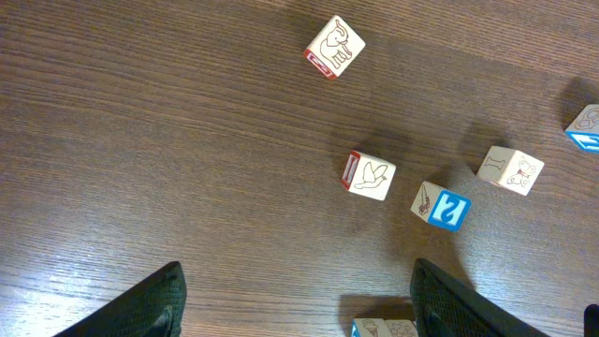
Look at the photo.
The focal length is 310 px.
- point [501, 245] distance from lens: 295 mm
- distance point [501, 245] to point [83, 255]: 383 mm
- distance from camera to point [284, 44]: 239 mm
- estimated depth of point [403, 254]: 286 mm
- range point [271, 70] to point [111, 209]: 174 mm
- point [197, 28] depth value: 230 mm
